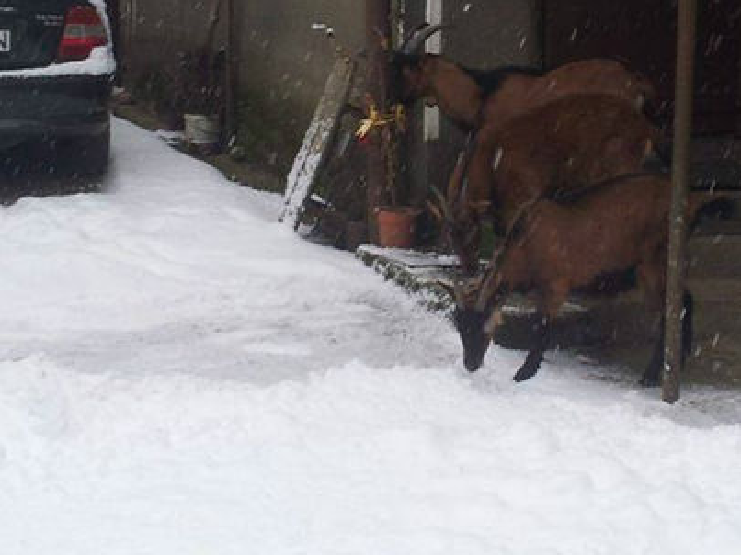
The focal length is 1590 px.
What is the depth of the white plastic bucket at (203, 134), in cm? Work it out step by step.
Endpoints: (201, 113), (201, 149)
Actual size ≈ 24.5 cm
Size in the image = 149 - 113 = 36 px
Depth = focal length · actual size / size in the image = 1590 · 24.5 / 36 = 1082.1 cm
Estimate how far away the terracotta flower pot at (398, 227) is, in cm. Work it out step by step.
Endpoints: (373, 222), (417, 222)
Actual size ≈ 19.9 cm
Size in the image = 417 - 373 = 44 px
Depth = focal length · actual size / size in the image = 1590 · 19.9 / 44 = 719.1 cm
